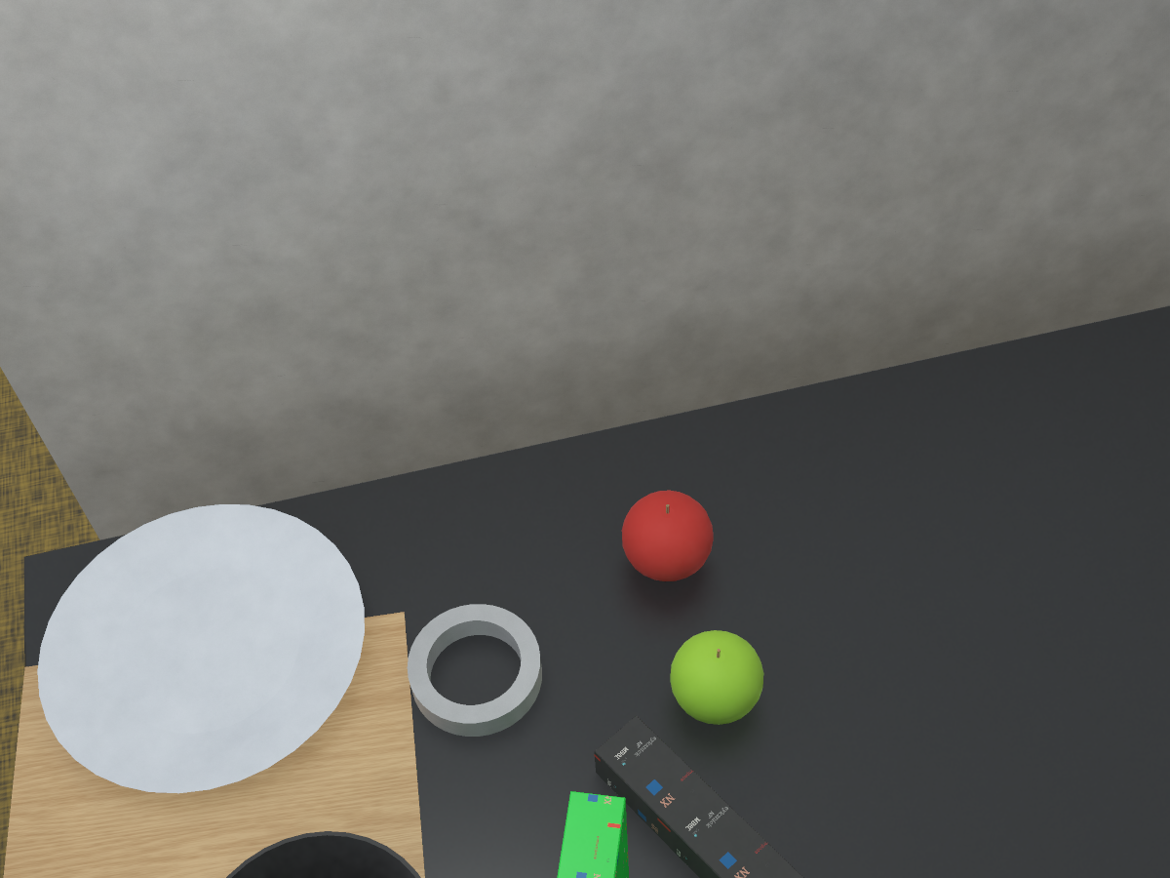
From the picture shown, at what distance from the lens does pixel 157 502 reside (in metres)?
1.563

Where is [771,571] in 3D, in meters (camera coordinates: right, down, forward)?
(0.159, 0.112, 1.215)

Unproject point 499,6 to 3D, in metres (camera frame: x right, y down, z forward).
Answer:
(-0.070, -0.353, 1.168)

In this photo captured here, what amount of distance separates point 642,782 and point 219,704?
352 millimetres

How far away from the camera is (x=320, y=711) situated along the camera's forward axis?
1133 millimetres

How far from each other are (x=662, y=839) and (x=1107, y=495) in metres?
0.501

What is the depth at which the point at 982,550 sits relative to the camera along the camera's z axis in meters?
1.218

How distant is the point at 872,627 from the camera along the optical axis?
117.8cm

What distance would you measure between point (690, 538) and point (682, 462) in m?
0.135

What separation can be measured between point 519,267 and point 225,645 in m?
0.469

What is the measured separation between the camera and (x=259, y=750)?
1.118 m

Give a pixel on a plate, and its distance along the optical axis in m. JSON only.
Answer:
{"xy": [201, 648], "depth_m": 1.187}

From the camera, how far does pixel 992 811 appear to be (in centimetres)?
108.1

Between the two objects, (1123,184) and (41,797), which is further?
(1123,184)

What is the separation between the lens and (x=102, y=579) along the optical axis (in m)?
1.218

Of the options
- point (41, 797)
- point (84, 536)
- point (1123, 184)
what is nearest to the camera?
point (41, 797)

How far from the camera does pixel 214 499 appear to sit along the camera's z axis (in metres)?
1.583

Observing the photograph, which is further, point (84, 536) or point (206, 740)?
point (84, 536)
